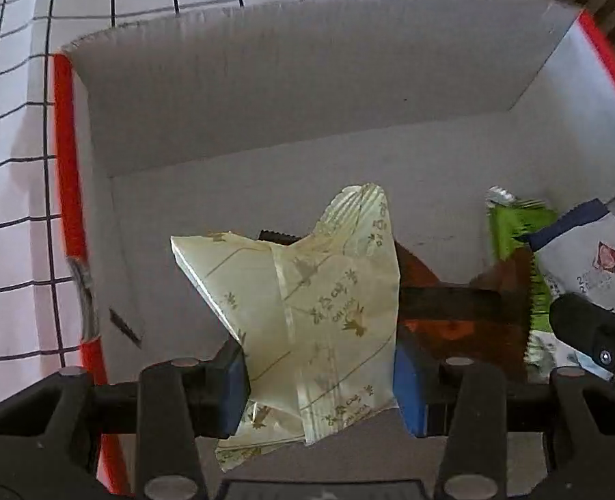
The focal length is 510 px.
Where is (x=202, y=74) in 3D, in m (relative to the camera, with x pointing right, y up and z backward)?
(-0.049, 0.080, -0.224)

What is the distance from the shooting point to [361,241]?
14.1 centimetres

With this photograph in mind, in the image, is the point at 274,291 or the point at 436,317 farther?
the point at 436,317

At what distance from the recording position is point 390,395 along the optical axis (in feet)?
0.455

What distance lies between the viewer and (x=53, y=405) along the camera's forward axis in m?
0.086

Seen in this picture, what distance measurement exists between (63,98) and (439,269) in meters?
0.216

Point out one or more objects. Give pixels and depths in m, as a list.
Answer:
- cream packet [311, 308]: 0.134 m
- box [301, 75]: 0.246 m

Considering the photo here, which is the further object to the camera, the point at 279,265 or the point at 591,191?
the point at 591,191

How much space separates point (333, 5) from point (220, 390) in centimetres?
17.5

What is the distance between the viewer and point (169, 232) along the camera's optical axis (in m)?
0.271

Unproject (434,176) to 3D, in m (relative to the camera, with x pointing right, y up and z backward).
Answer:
(0.079, 0.045, -0.308)

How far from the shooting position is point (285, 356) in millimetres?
132

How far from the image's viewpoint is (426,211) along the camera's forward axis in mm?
299

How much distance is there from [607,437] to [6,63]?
1.219 feet

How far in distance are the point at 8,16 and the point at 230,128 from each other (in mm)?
214

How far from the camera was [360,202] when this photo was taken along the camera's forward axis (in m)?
0.145

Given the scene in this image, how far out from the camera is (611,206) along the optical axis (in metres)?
0.257

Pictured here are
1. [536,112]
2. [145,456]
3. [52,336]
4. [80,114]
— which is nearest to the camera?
[145,456]
